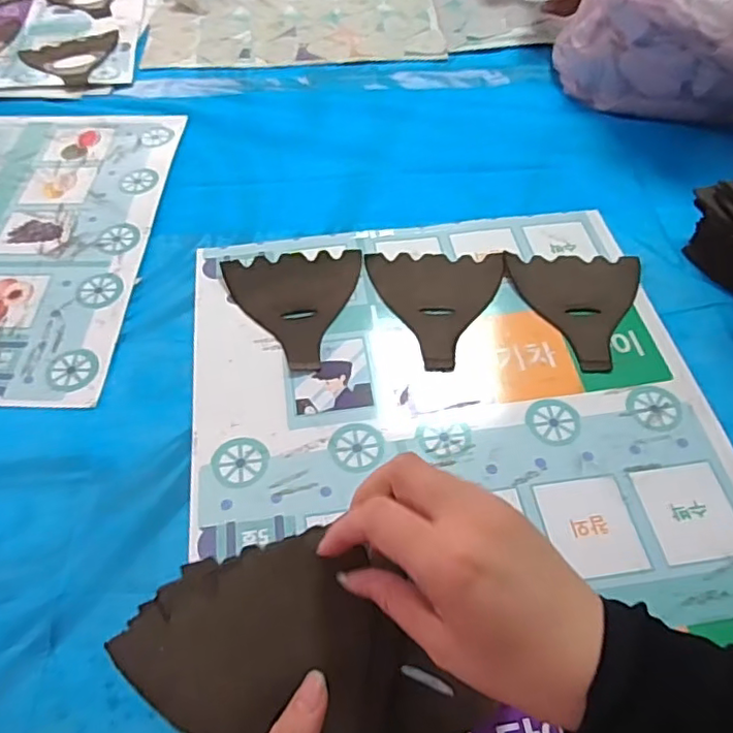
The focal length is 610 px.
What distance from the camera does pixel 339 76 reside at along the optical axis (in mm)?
727

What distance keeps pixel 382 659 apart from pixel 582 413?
0.247 metres

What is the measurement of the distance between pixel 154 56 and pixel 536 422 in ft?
2.131

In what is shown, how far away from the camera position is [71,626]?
373 millimetres

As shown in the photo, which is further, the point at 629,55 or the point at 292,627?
the point at 629,55

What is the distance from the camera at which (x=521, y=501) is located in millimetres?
416

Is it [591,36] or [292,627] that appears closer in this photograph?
[292,627]

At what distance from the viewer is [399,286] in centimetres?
52.7

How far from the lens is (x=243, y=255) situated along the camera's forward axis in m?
0.550

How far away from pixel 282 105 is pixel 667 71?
1.315 feet

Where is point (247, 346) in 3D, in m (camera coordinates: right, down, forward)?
(-0.097, -0.016, 0.495)

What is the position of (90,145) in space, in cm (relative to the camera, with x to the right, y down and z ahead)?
(-29.6, -23.7, 65.4)

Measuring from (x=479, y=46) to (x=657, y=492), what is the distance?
60.3 centimetres

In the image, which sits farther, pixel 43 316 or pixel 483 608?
pixel 43 316

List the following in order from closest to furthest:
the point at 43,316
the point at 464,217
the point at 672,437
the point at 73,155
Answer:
the point at 672,437 < the point at 43,316 < the point at 464,217 < the point at 73,155

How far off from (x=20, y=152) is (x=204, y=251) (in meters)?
0.268

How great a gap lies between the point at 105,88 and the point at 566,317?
0.587 m

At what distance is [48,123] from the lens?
677 mm

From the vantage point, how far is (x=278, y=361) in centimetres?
48.6

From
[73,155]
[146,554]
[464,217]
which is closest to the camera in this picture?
[146,554]

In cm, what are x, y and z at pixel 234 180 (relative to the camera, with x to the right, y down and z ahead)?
(-13.3, -18.8, 61.6)

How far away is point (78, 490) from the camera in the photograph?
0.423 m

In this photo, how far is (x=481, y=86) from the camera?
704mm
